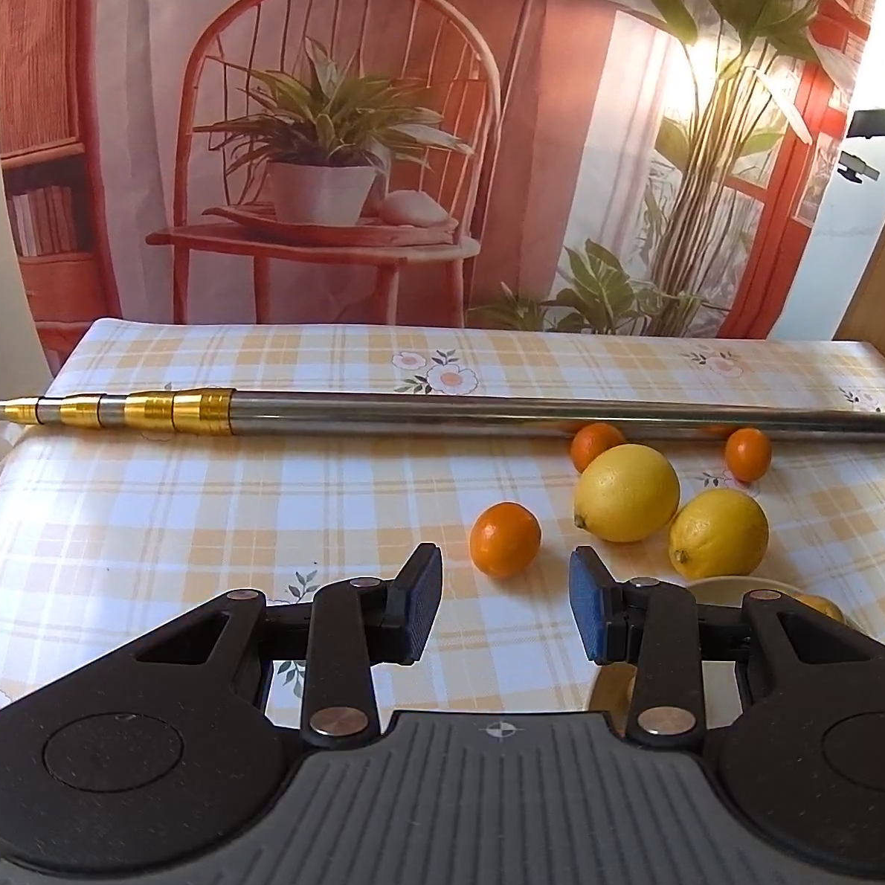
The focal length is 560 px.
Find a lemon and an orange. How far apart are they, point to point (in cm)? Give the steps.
Lemon: pixel (625, 494), depth ≈ 29.5 cm
Orange: pixel (506, 535), depth ≈ 27.7 cm
Difference across the image ≈ 6.7 cm
Depth difference = 29.5 - 27.7 = 1.8 cm
Total distance = √(difference across the image² + depth difference²) = √(6.7² + 1.8²) = 6.9 cm
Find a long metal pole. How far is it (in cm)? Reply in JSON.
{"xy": [163, 410], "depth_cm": 31.0}
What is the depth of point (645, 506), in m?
0.295
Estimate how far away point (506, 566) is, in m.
0.276
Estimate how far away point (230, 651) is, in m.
0.072
